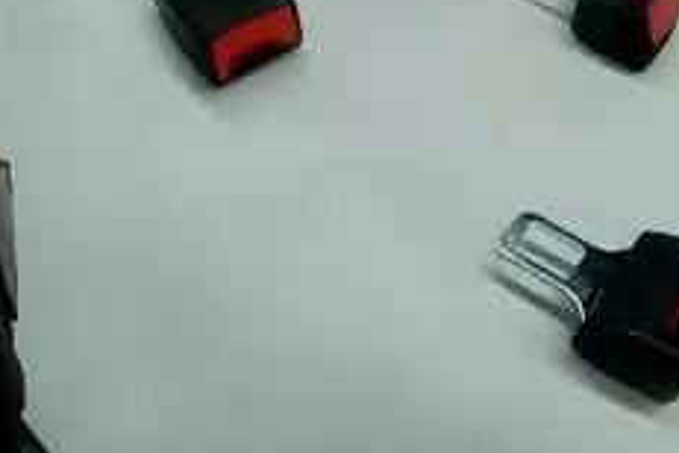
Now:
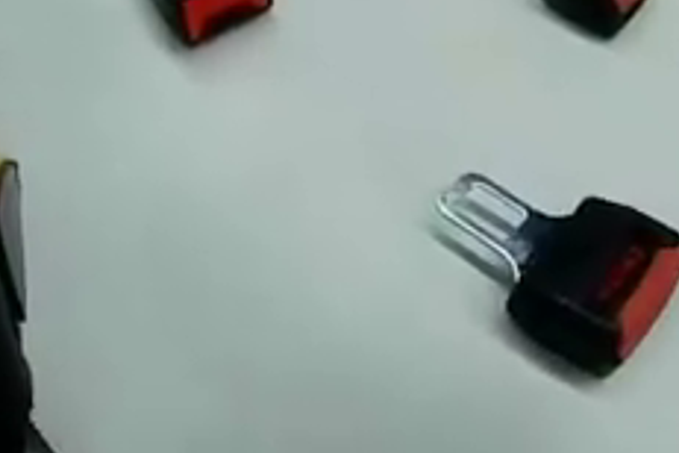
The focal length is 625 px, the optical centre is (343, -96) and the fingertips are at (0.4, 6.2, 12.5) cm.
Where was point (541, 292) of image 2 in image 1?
[611, 326]
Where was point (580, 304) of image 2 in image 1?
[651, 335]
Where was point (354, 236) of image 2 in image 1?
[410, 281]
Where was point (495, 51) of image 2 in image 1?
[530, 87]
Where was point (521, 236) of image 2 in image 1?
[582, 273]
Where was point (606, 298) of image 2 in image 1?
[675, 327]
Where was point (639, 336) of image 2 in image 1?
out of view
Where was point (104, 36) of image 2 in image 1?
[120, 72]
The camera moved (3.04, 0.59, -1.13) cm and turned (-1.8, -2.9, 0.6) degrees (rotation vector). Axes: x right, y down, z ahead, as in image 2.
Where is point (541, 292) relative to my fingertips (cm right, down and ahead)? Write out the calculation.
Same point in image 1: (611, 326)
Lens distortion: too large to triangulate
Depth ≈ 15.8 cm
Right of the camera ≈ 6.1 cm
Down from the camera ≈ 11.9 cm
Offset = (right, down, depth) - fingertips = (6.1, 11.9, 15.8) - (0.4, 6.2, 12.5) = (5.7, 5.7, 3.3) cm
Is that point where the fingertips would close? no
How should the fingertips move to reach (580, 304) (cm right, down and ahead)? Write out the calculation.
Same point in image 1: (651, 335)
Lens distortion: too large to triangulate
Depth ≈ 14.9 cm
Right of the camera ≈ 7.1 cm
Down from the camera ≈ 12.0 cm
Offset = (right, down, depth) - fingertips = (7.1, 12.0, 14.9) - (0.4, 6.2, 12.5) = (6.7, 5.8, 2.4) cm
Is that point where the fingertips would close? no
